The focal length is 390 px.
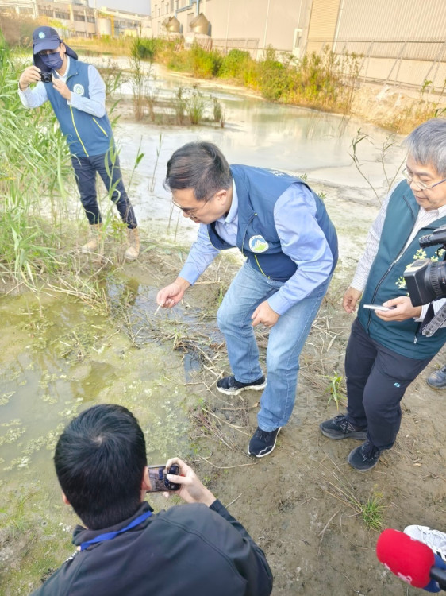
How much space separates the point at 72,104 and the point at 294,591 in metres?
3.30

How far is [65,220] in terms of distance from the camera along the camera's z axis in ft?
12.8

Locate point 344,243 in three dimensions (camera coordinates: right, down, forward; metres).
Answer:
(1.28, -0.58, 4.09)

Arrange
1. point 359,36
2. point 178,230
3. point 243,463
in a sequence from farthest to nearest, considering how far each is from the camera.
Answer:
point 359,36, point 178,230, point 243,463

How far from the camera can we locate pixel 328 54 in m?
14.1

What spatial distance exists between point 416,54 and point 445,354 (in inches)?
483

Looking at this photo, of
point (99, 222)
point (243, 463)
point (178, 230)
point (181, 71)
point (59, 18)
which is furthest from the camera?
point (59, 18)

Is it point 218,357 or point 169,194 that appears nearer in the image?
point 218,357

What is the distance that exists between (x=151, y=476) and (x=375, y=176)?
6.17 meters

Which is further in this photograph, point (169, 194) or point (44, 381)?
point (169, 194)

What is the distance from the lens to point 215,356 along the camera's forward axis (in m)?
2.70

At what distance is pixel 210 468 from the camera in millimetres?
1962

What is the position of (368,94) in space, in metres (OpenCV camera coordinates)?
(4.44, -6.21, 11.80)

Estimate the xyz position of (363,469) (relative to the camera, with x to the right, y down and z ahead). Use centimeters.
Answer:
(72, 87, 198)

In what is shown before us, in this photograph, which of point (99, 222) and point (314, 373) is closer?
point (314, 373)

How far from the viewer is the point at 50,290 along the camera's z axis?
3162 millimetres

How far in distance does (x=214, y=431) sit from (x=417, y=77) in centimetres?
1314

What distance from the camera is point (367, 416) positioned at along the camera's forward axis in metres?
1.78

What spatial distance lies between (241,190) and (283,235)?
0.82 feet

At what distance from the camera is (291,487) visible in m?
1.90

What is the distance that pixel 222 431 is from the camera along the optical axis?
217 cm

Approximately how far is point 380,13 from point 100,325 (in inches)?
611

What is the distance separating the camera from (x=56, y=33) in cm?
294
